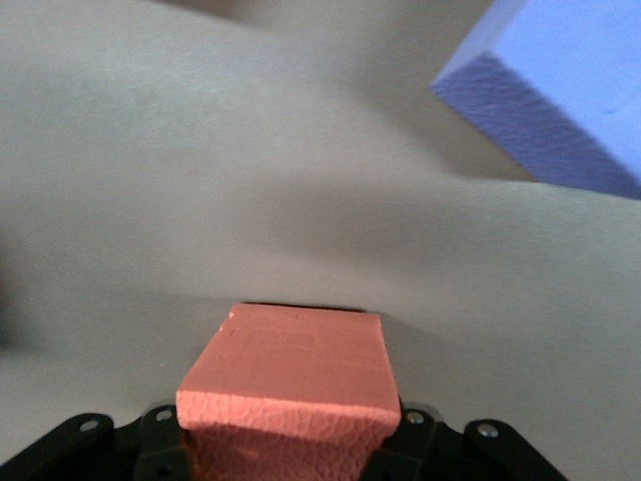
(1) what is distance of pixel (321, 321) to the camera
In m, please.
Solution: around 0.150 meters
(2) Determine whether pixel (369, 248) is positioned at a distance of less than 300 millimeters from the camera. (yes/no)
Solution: yes
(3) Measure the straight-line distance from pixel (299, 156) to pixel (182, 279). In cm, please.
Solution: around 7.1 centimeters
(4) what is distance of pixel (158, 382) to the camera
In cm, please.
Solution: around 17.5 centimeters
